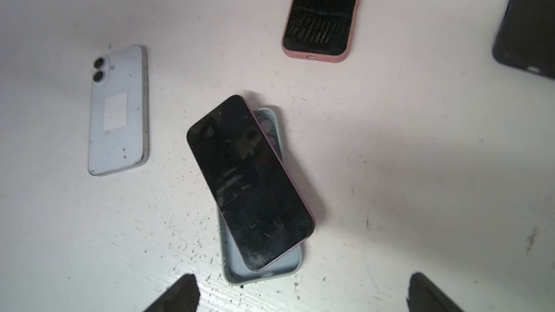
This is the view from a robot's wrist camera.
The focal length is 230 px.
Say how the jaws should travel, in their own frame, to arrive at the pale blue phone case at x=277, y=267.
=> left: 2.2 cm, then down: 9.4 cm, then forward: 8.3 cm
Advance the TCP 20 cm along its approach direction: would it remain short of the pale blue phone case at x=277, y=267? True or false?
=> false
